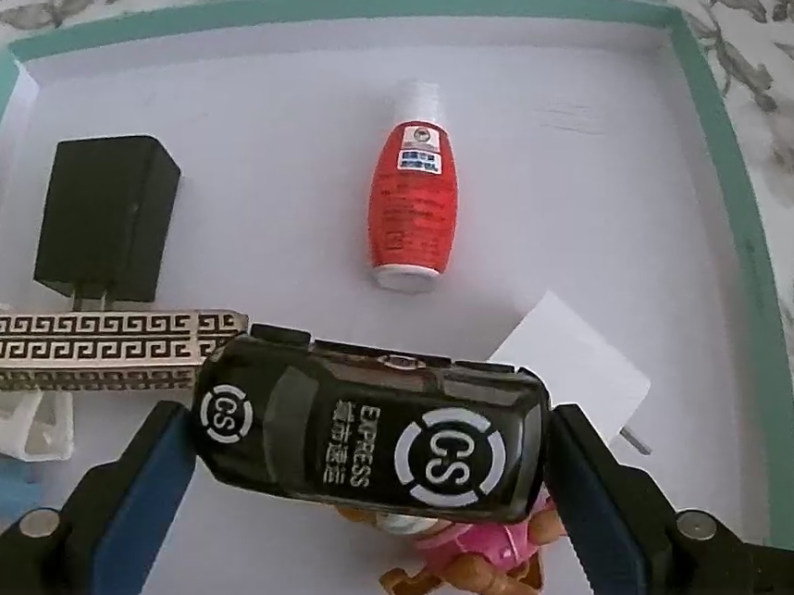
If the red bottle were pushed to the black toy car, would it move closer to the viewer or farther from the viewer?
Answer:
Closer
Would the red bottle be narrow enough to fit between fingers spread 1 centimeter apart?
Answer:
No
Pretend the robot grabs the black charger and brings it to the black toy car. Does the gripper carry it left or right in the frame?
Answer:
Right
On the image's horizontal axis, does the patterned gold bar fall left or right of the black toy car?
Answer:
Left
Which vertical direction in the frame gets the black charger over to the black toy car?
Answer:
Down
